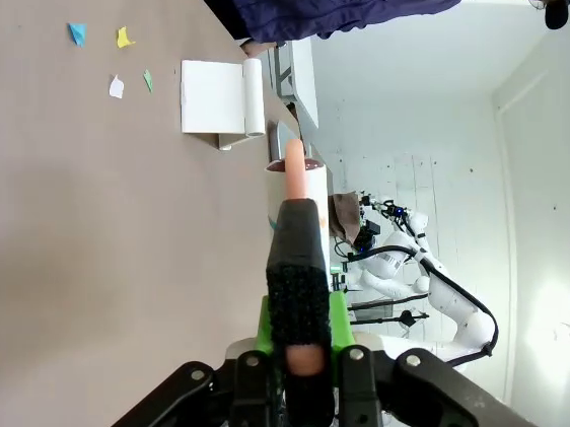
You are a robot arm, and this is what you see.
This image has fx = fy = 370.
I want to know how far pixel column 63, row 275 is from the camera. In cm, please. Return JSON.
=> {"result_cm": 24.4}
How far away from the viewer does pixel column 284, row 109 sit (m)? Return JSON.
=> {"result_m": 1.085}
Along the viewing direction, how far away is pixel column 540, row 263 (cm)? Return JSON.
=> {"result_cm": 300.1}
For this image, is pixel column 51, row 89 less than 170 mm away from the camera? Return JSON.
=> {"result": false}
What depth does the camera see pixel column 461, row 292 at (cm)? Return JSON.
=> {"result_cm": 107.6}
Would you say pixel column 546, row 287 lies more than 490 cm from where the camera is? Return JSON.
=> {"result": false}
